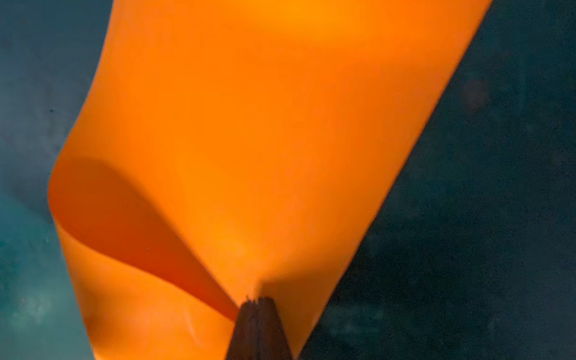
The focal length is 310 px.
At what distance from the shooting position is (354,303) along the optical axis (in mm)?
93

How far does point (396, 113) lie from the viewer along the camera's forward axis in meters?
0.076

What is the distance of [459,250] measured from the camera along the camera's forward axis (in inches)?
3.22

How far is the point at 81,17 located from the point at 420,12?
4.21 inches

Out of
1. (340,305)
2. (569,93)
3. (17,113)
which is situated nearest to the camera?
(569,93)

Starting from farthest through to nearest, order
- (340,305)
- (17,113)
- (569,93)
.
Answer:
1. (17,113)
2. (340,305)
3. (569,93)

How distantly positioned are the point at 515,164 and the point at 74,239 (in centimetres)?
13.3

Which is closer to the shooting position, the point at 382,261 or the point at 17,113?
the point at 382,261

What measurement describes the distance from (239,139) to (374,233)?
0.043 m

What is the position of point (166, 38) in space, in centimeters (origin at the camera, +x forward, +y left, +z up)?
(8.5, 3.6, 4.0)

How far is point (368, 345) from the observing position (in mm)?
95

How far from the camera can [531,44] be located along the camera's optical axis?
0.067 meters

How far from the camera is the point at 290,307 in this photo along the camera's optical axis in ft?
0.313

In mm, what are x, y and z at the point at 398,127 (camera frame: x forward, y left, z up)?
(77, -26, 12)

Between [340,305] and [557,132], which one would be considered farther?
[340,305]

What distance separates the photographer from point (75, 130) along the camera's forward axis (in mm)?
104

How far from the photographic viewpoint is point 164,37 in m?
0.085

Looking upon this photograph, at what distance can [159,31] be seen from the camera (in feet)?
0.278

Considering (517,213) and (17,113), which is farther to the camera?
(17,113)

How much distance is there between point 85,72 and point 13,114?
0.158ft

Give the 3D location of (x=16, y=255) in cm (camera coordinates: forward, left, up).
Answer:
(13.8, 13.0, -3.4)

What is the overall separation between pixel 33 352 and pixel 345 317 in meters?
0.161

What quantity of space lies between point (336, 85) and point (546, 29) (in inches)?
1.65
